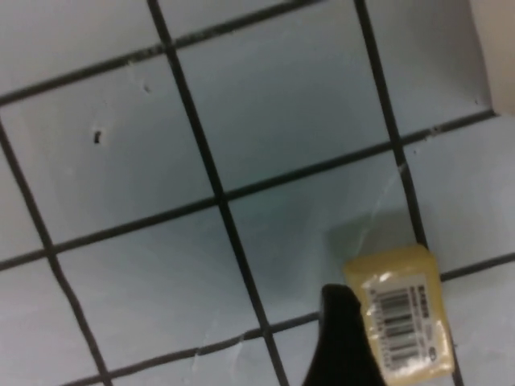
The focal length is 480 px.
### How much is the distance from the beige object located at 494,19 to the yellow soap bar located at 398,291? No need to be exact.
about 7 centimetres

